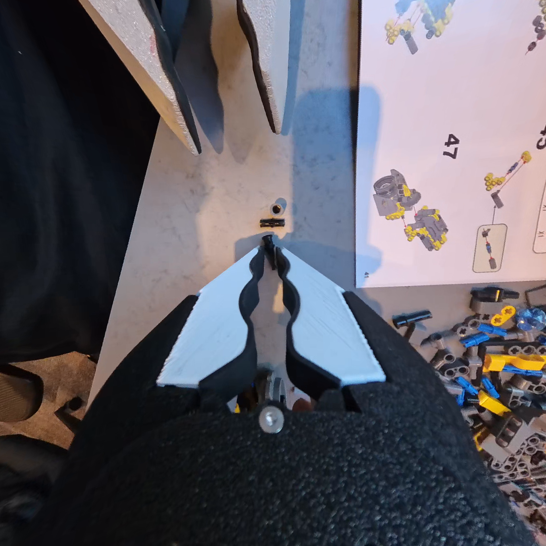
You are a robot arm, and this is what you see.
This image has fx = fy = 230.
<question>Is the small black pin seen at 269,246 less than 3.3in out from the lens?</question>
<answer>No.</answer>
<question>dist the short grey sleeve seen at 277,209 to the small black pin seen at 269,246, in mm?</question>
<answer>Estimated: 25mm.</answer>
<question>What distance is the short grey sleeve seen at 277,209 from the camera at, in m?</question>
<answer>The short grey sleeve seen at 277,209 sits about 0.151m away.</answer>
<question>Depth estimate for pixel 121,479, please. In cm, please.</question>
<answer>4.3cm, roughly.</answer>
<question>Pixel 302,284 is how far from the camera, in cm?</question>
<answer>It's about 10.2cm away.</answer>
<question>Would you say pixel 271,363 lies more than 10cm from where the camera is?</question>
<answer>Yes.</answer>
